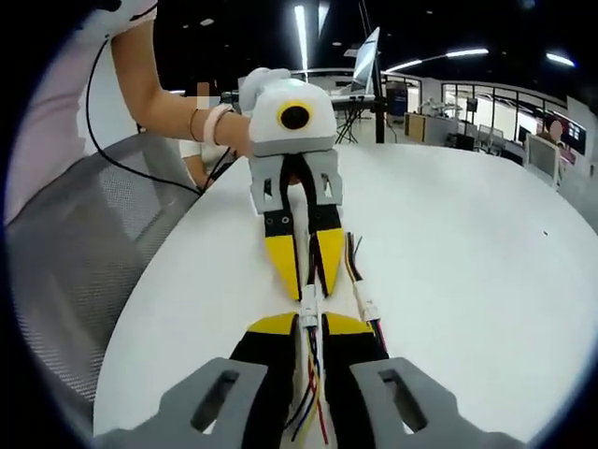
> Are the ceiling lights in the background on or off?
On
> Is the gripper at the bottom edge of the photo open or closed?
Nearly closed, on a connector
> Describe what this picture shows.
Two grippers with yellow-tipped fingers meet at a small white connector with coloured wires above a white table, with a person's arm beside them and an office-like room behind.
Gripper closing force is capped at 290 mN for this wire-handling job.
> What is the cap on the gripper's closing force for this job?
290 mN
> Between the plugs at pixel (309, 305) and pixel (320, 393), which is at greater depth?
It's the plugs at pixel (309, 305).
